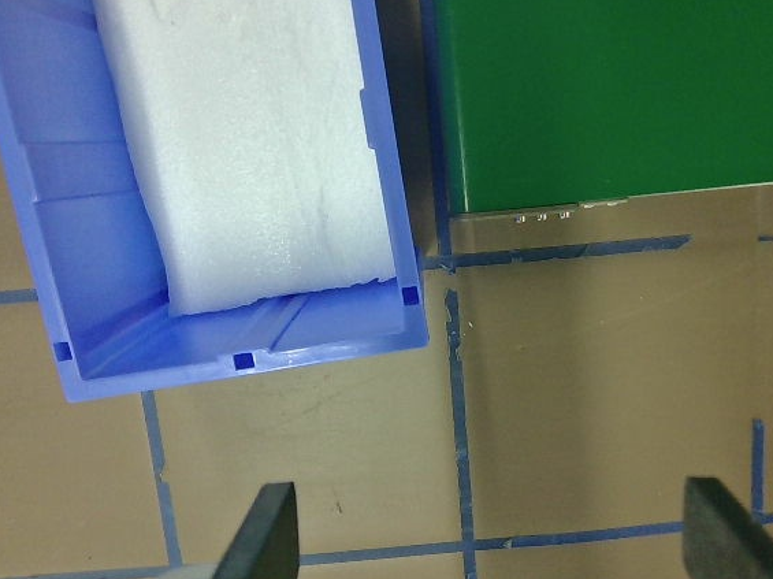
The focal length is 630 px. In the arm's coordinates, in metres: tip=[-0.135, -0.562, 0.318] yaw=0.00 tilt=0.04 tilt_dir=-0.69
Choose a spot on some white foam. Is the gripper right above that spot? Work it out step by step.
White foam: pixel (230, 33)
Spot straight below the gripper: (441, 284)
Offset right in the image ≈ -0.137 m
Offset up in the image ≈ 0.176 m
Image right, in the arm's axes = (cos(yaw), sin(yaw)) = (cos(0.00), sin(0.00)) = (1.000, 0.000)
Image up, in the arm's axes = (-sin(yaw), cos(yaw)) = (0.000, 1.000)
Move = offset right × image right + offset up × image up = -0.137 × (1.000, 0.000) + 0.176 × (0.000, 1.000) = (-0.137, 0.176) m
Target = tip + move = (-0.135, -0.562) + (-0.137, 0.176) = (-0.272, -0.386) m
Length of the move = √((-0.137)² + 0.176²) = 0.223 m
Lined up (within 0.02 m)? 0.223 ≥ 0.02, so no
